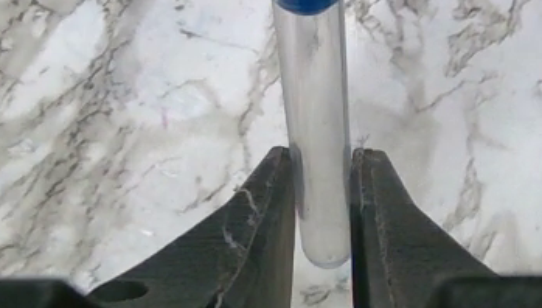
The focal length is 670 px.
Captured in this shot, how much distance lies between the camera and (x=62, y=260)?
12.35 inches

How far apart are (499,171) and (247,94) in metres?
0.144

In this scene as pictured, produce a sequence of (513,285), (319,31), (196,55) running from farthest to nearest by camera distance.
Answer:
(196,55) > (319,31) > (513,285)

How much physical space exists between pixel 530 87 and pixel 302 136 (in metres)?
0.293

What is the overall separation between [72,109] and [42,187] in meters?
0.040

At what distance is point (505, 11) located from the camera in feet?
1.320

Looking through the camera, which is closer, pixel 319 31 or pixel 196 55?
pixel 319 31

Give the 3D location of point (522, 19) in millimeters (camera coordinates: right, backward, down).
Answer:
(158, -402, -84)

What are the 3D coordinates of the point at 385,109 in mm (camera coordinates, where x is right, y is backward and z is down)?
(63, -364, -24)

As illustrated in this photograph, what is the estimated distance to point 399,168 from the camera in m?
0.354

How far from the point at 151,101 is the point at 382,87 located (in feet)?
0.406

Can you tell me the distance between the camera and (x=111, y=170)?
331 millimetres

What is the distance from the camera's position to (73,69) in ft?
1.131

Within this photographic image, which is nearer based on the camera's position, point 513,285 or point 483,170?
point 513,285

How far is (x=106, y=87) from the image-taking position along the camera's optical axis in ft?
1.129

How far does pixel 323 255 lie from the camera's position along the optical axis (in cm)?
15.6

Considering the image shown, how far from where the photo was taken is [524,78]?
387 mm

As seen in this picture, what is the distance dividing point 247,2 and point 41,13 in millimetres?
106

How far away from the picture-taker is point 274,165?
0.132 meters

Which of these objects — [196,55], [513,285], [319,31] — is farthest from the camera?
[196,55]

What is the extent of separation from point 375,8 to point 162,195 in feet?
0.533

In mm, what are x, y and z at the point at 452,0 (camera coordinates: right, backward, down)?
(112, -398, -94)
